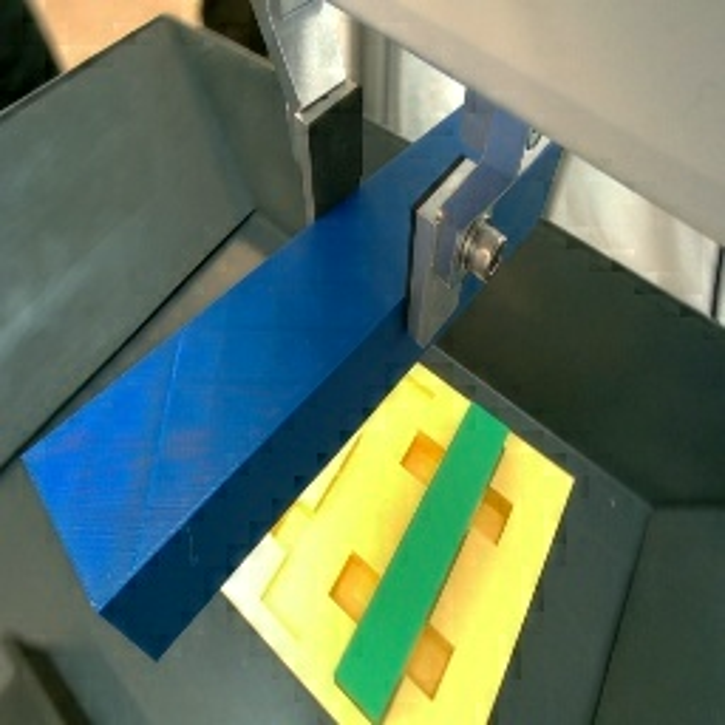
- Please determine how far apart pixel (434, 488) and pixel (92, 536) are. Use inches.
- They're about 11.2 in apart.
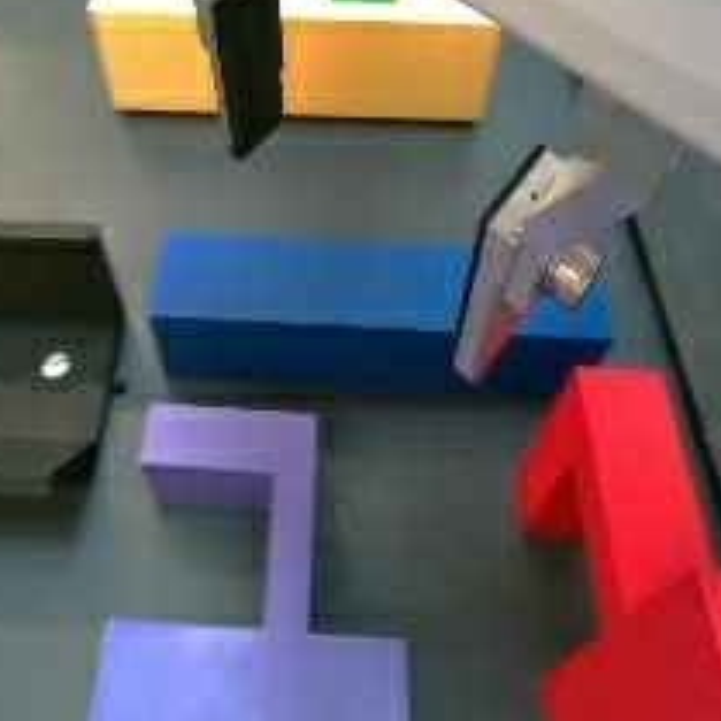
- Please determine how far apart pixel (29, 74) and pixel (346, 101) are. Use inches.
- They're about 8.3 in apart.
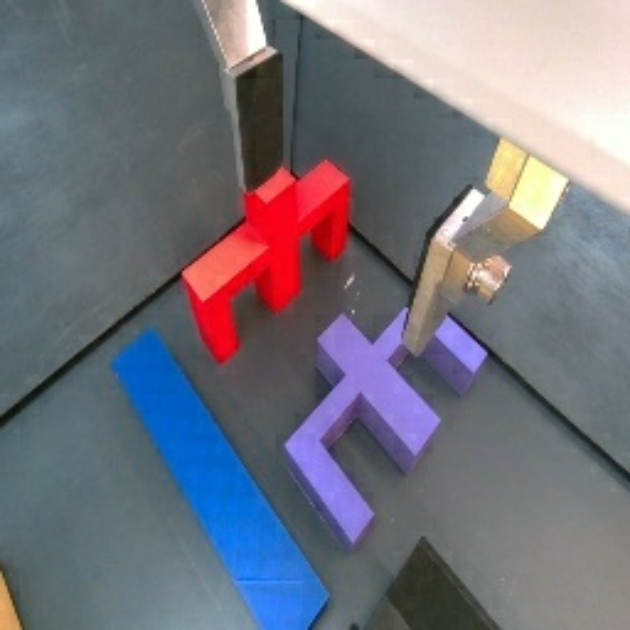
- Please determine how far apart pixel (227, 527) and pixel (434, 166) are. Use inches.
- They're about 11.3 in apart.
